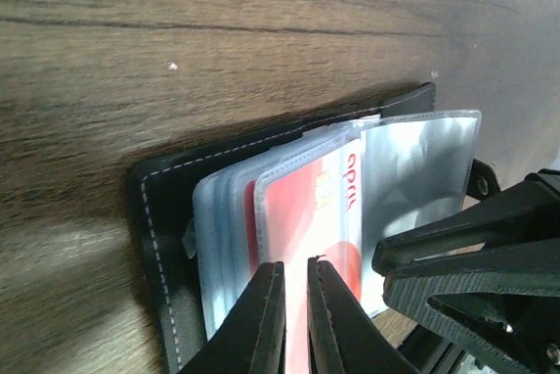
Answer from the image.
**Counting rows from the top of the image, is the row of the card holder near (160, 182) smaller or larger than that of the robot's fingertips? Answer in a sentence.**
The row number is smaller for the card holder near (160, 182).

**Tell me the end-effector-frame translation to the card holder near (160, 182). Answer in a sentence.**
Move the gripper 32 millimetres to the left, 25 millimetres up and 6 millimetres forward.

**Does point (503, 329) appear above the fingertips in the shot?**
No.

